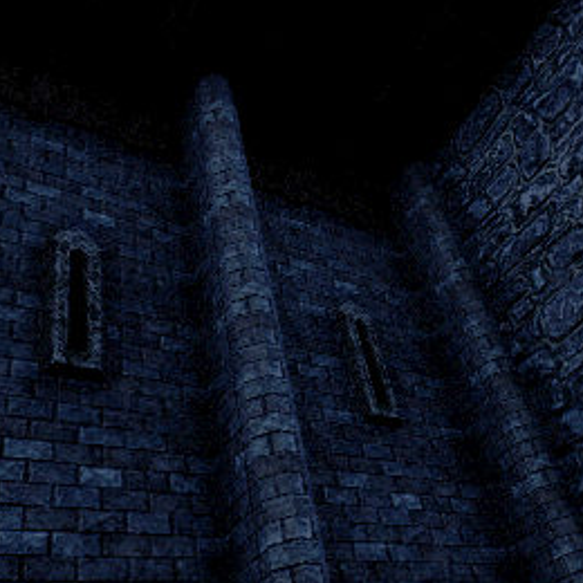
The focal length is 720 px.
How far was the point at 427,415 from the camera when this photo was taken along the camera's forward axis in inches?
331

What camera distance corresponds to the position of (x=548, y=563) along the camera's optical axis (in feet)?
23.3

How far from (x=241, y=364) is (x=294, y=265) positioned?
2744 mm

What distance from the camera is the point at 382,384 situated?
8212mm

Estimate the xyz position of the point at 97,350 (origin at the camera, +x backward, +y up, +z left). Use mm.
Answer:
(-6516, -542, 1686)

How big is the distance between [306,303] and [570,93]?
4.24m

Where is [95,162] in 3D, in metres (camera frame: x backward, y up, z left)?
(-8.35, 1.43, 2.16)

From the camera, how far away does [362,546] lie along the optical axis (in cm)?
666

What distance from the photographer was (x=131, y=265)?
7569mm

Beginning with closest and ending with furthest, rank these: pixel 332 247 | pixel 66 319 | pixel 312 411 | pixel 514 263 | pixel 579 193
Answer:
pixel 66 319 < pixel 312 411 < pixel 579 193 < pixel 514 263 < pixel 332 247

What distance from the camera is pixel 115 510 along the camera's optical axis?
5716 mm

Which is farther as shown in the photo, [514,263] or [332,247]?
[332,247]

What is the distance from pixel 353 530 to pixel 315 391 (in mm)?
1582

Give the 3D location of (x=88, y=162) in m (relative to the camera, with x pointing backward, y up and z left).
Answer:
(-8.29, 1.41, 2.22)

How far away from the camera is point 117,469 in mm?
5957

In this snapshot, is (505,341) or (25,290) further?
(505,341)

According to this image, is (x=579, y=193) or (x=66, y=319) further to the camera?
(x=579, y=193)

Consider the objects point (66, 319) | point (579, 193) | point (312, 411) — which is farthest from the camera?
point (579, 193)

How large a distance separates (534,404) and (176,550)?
14.9 feet

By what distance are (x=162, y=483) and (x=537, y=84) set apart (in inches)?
274

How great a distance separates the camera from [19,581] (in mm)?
5036

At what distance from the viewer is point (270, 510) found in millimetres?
5555

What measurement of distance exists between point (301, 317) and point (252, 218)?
4.54 feet
